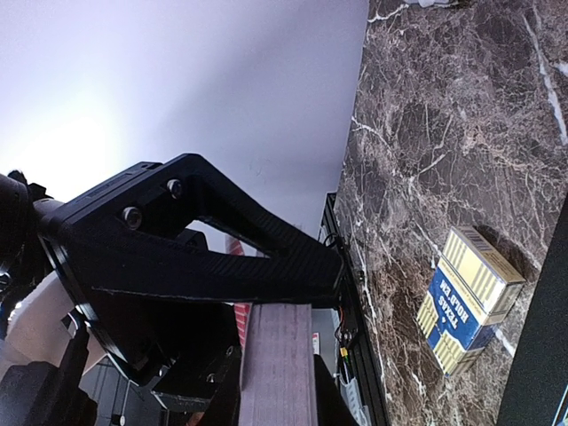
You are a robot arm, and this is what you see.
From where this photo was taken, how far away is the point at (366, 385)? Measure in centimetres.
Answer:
Close to 35.6 cm.
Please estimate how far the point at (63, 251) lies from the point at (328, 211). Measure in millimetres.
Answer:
Roughly 577 mm in a straight line.
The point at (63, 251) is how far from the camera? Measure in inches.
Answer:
About 3.0 in from the camera.
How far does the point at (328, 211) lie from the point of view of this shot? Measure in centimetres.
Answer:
It's roughly 62.6 cm from the lens.
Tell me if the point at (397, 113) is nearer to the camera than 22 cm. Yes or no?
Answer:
No
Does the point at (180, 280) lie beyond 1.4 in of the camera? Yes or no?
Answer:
Yes
